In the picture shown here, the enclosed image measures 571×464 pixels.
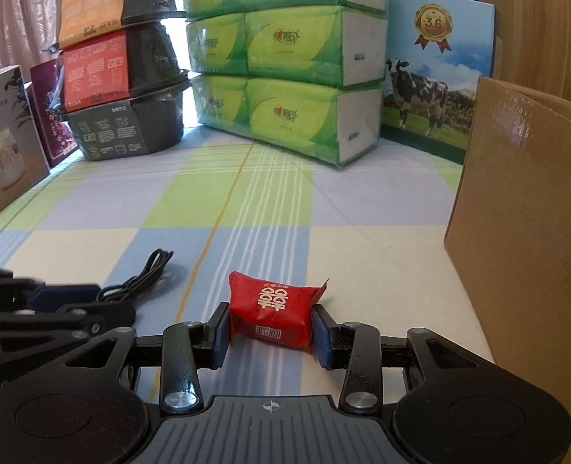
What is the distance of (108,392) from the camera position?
52 millimetres

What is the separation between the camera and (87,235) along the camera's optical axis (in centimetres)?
24.1

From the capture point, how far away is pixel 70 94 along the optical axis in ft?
0.969

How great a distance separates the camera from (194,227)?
0.805ft

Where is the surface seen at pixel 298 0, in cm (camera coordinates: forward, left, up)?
(23.2, -1.5, 21.9)

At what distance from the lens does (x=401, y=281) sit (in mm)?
191

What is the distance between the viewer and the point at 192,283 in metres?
0.196

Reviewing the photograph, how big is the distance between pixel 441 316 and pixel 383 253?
6.4 centimetres

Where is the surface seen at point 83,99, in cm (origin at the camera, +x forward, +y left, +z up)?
(30.1, 25.1, 16.9)

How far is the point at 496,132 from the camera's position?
132mm

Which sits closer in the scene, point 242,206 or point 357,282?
point 357,282

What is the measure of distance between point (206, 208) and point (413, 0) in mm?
323

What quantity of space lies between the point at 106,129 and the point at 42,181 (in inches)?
5.43

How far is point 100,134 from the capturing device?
0.342 meters

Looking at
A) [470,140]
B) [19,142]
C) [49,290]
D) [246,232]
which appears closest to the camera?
[49,290]

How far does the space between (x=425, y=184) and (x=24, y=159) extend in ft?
1.671

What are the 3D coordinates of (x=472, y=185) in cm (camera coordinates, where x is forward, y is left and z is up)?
(16.7, -11.8, 2.9)

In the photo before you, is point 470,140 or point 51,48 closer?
point 470,140

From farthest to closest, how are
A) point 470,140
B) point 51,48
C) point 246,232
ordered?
point 51,48, point 246,232, point 470,140

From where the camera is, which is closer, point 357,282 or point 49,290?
point 49,290

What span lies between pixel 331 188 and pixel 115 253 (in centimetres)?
19.9

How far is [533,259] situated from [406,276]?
0.094m

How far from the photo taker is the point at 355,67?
259 mm
